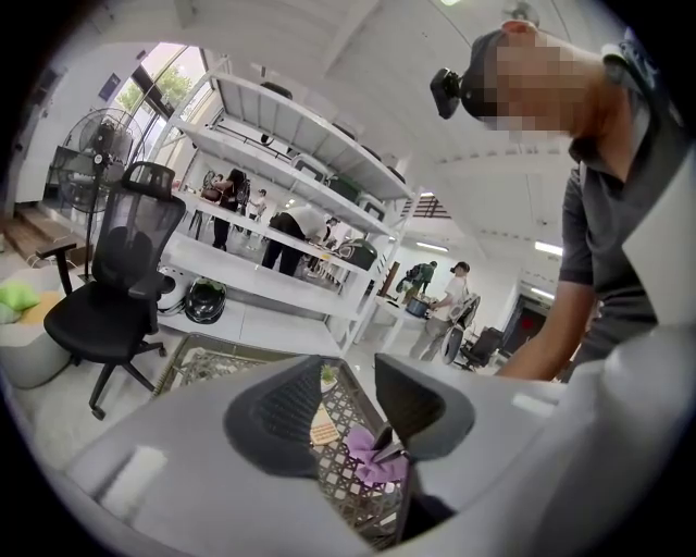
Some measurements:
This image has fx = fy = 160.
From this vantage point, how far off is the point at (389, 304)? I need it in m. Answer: 1.982m
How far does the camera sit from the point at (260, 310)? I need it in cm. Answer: 155.2cm
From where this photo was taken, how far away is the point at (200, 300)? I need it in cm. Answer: 95.6cm
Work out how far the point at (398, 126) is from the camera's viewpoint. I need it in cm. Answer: 156.5cm
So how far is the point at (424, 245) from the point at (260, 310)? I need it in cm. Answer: 496.7cm
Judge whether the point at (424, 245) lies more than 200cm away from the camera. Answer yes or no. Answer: yes
